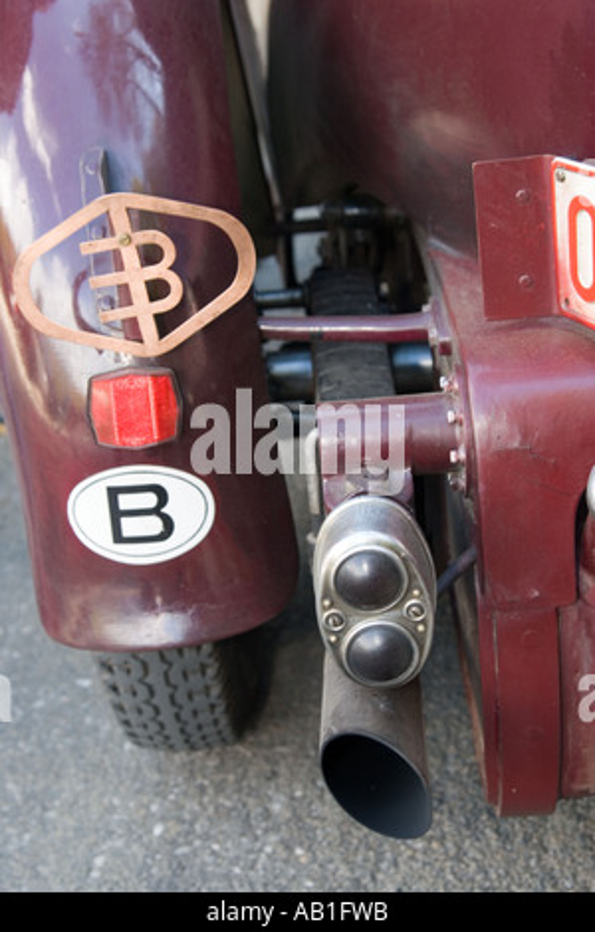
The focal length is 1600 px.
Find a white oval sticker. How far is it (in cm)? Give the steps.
Location: (141, 514)
Edges: (68, 514), (213, 512)
Size in the image = √((213 - 68)² + (514 - 512)²) = 145 px
True size ≈ 11.2 cm
Depth = focal length × true size / size in the image = 1600 × 11.2 / 145 = 123.6 cm
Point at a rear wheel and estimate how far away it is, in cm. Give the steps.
Location: (185, 693)
Edges: (110, 700), (262, 685)
Size in the image = √((262 - 110)² + (700 - 685)²) = 153 px
True size ≈ 13.8 cm
Depth = focal length × true size / size in the image = 1600 × 13.8 / 153 = 144.3 cm
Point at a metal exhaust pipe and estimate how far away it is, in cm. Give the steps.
Location: (375, 754)
Edges: (328, 653), (405, 837)
Size in the image = √((405 - 328)² + (837 - 653)²) = 199 px
True size ≈ 13.9 cm
Depth = focal length × true size / size in the image = 1600 × 13.9 / 199 = 111.8 cm
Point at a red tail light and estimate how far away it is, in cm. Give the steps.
Location: (135, 407)
Edges: (90, 411), (179, 405)
Size in the image = √((179 - 90)² + (411 - 405)²) = 89 px
True size ≈ 6.7 cm
Depth = focal length × true size / size in the image = 1600 × 6.7 / 89 = 120.4 cm
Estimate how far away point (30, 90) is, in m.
1.19
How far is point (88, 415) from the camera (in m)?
1.21
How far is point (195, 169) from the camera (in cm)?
121.0
